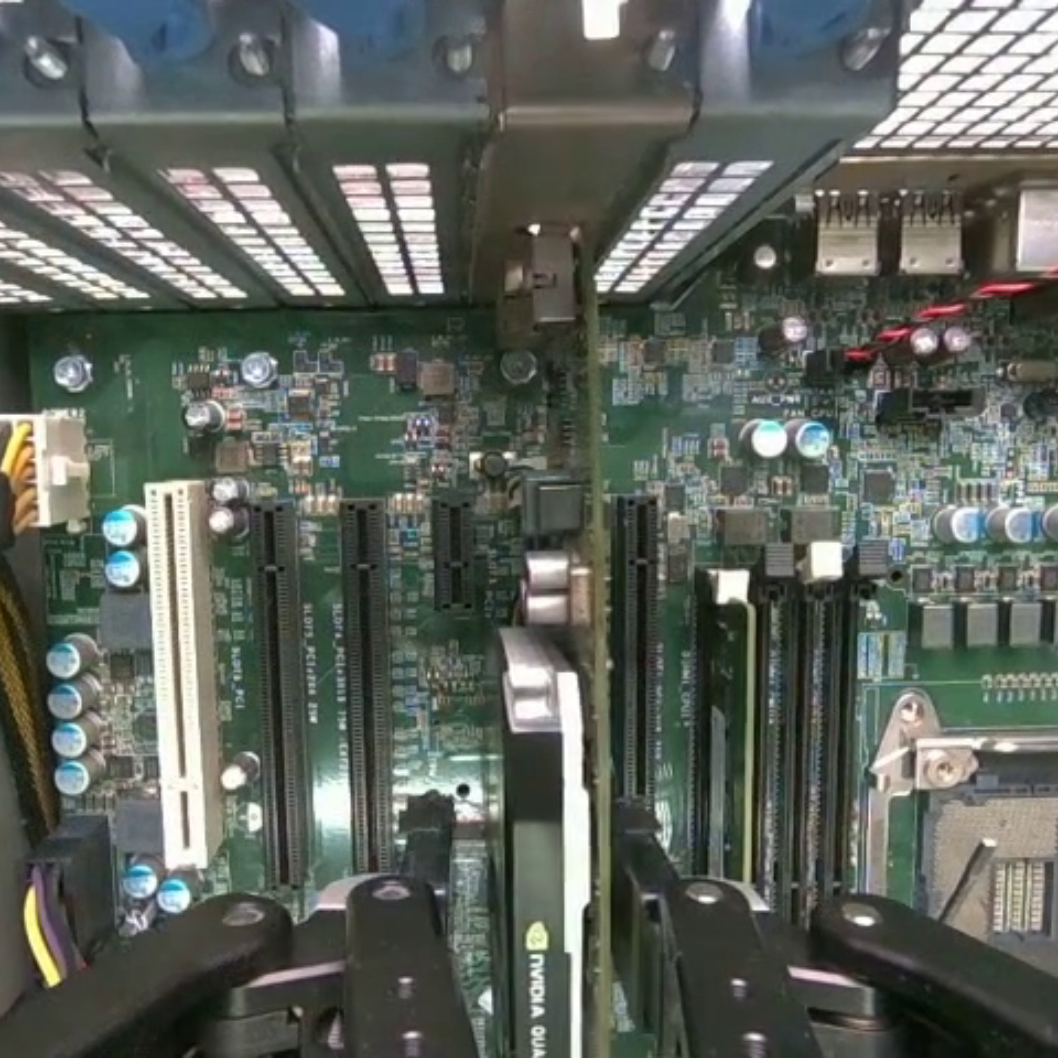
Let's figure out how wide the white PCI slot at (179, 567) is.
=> Around 1.3 centimeters across.
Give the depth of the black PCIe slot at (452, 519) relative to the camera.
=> Roughly 19.4 centimeters.
